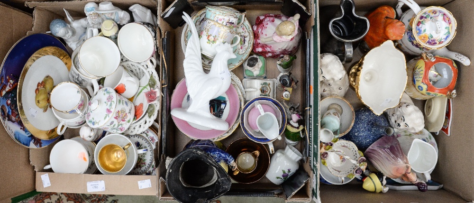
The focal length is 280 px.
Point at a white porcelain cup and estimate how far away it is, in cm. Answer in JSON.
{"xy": [70, 157], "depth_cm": 65.3}
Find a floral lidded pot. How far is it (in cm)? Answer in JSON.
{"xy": [431, 77], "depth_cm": 58.7}
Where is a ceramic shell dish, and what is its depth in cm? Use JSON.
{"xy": [380, 77], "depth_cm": 58.7}
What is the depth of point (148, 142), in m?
0.662
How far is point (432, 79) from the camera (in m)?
0.590
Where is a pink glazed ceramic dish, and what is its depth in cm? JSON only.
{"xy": [201, 132], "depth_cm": 59.0}
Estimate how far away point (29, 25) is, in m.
0.641
